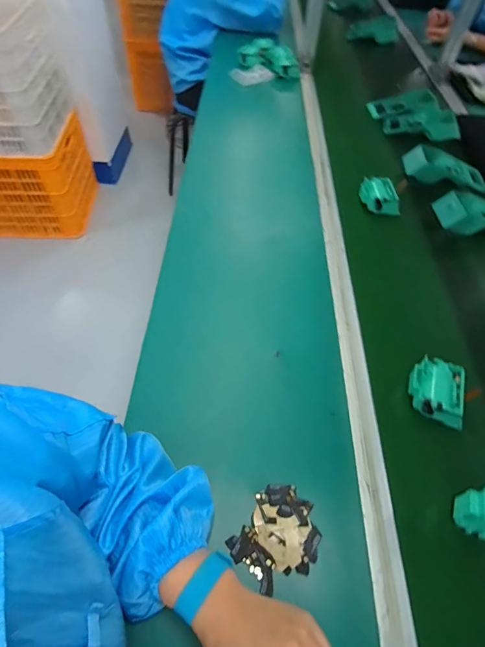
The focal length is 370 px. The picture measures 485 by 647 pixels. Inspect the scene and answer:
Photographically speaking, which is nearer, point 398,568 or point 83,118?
point 398,568

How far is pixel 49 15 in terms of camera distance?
4.045 ft

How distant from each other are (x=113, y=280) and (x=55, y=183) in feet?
1.68

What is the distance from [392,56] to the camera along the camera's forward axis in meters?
1.38

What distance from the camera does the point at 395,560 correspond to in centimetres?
40.2

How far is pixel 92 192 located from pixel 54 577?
1.84m

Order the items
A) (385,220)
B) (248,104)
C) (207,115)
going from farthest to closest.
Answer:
1. (248,104)
2. (207,115)
3. (385,220)

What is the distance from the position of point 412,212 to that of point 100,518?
29.48 inches

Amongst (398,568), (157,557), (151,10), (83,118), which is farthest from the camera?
(151,10)

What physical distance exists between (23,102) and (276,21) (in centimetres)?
93.4

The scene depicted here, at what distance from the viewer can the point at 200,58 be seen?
55.94 inches

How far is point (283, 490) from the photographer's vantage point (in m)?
0.43

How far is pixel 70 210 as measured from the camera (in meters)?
1.59

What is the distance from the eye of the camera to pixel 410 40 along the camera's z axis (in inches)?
54.10

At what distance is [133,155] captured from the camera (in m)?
2.00

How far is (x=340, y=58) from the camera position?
143.8cm

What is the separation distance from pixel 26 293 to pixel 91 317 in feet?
1.08

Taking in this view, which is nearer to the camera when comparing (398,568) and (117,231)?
(398,568)

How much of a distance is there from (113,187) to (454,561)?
209.0cm

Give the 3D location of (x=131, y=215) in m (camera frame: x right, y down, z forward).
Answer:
(-0.608, -0.594, 2.012)

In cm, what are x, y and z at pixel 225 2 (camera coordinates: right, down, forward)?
(-5.9, -114.6, 130.8)

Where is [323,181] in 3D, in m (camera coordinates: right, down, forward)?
(0.178, -0.309, 0.798)

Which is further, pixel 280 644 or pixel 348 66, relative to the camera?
pixel 348 66
